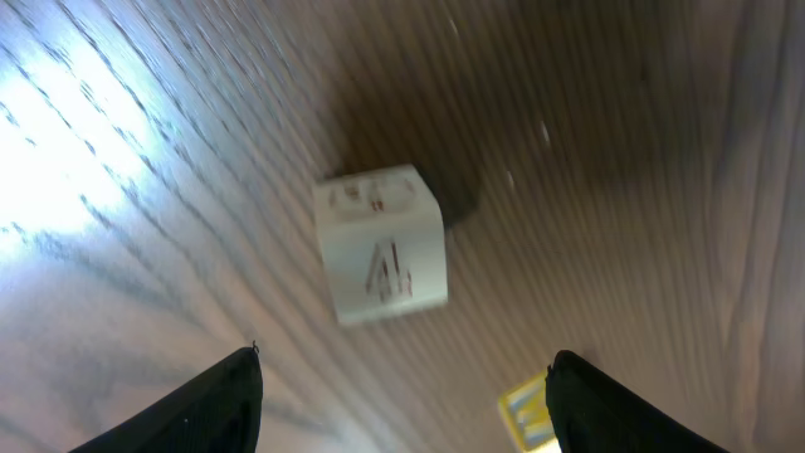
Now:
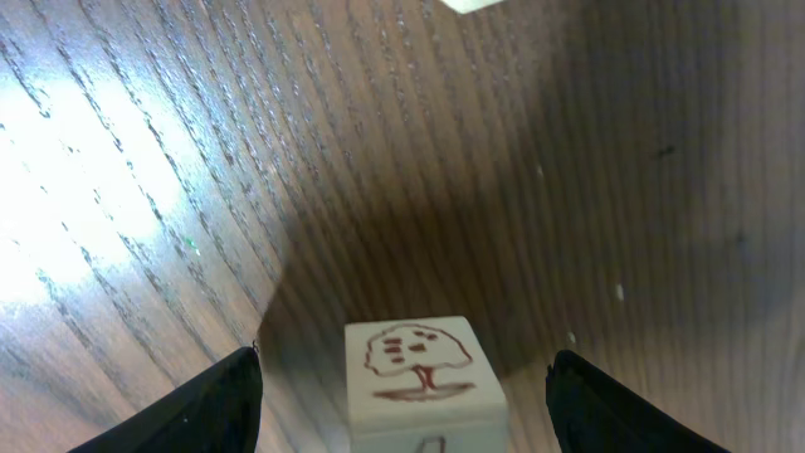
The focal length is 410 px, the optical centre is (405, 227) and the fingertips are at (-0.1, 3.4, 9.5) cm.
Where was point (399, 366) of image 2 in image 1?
[356, 202]
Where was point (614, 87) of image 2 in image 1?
out of view
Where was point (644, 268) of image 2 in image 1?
[563, 109]
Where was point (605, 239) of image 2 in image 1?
[523, 85]
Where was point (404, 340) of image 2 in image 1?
[359, 184]
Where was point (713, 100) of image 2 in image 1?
out of view
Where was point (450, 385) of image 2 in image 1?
[397, 207]
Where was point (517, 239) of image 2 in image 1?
[445, 92]
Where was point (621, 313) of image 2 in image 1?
[550, 154]
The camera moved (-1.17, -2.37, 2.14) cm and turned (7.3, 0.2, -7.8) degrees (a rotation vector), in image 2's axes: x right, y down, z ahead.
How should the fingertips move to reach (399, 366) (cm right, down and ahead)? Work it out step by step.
Match in image 1: (356, 202)
Lens distortion: small
Corrected for the turn = (356, 202) rotated by (-7.3, -0.2, 7.8) degrees = (355, 248)
Disparity in y = 248 − 366 = -118 px
Pixels from centre = 248 − 227 = 21 px
Depth = (focal length × move down − pixels from centre × move ahead) ÷ disparity = (410 × (-2.37) − 21 × 2.14) ÷ (-118) = (-971.7 − 44.94) ÷ (-118) = -1016.64 ÷ (-118) = 8.6 cm
Right of the camera = (x − centre x) × depth ÷ focal length = (399 − 405) × 8.6 ÷ 410 = -0.1 cm
Down from the camera = (y − centre y) × depth ÷ focal length = (366 − 227) × 8.6 ÷ 410 = 2.9 cm
From the fingertips = (right, down, depth) − fingertips = (-0.1, 2.9, 8.6) − (-0.1, 3.4, 9.5) = (0.0, -0.5, -0.9) cm
Is that point where the fingertips would close? yes
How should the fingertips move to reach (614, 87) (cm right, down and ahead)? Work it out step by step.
Match in image 1: out of view, so can't triangulate
Estimated depth ≈ 8.7 cm
Right of the camera = (x − centre x) × depth ÷ focal length = (614 − 405) × 8.7 ÷ 410 = 4.4 cm
Down from the camera = (y − centre y) × depth ÷ focal length = (87 − 227) × 8.7 ÷ 410 = -3.0 cm
From the fingertips = (right, down, depth) − fingertips = (4.4, -3.0, 8.7) − (-0.1, 3.4, 9.5) = (4.5, -6.4, -0.8) cm
Is that point where the fingertips would close? no
